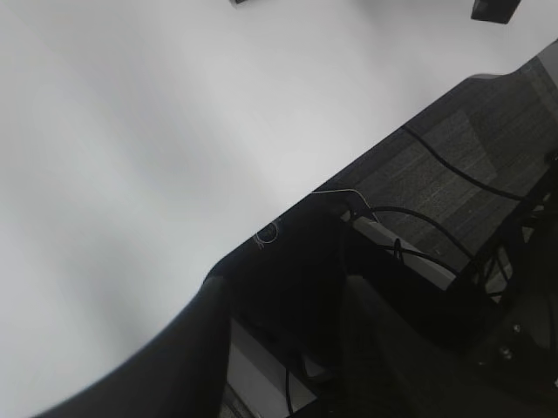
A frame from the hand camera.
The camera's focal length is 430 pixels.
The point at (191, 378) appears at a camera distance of 0.074 metres.
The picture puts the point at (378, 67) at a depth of 0.419 metres.
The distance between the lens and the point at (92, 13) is 0.341 metres.
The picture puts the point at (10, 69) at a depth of 0.325 metres.
